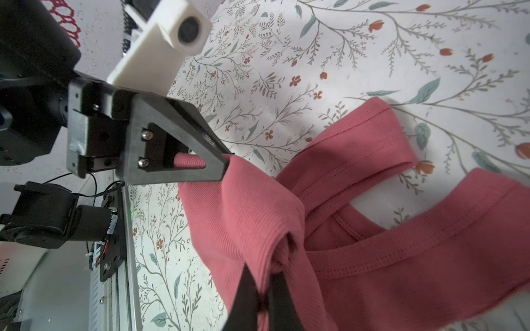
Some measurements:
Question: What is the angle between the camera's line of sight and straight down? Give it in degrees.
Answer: 38 deg

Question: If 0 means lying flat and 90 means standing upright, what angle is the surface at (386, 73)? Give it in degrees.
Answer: 0 deg

